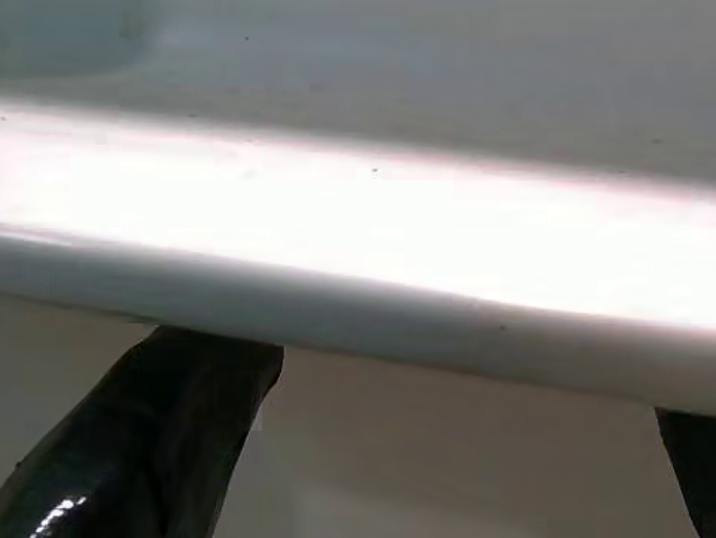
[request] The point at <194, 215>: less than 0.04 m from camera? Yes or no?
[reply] No.
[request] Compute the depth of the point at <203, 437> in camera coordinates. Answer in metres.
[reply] Around 0.071 m.
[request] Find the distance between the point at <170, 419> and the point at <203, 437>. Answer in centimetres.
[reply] Roughly 0.7 cm in a straight line.
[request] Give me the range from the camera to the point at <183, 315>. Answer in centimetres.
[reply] About 6.2 cm from the camera.
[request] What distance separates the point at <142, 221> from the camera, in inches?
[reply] 2.5 in from the camera.
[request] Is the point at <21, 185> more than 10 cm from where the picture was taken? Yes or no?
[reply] No.
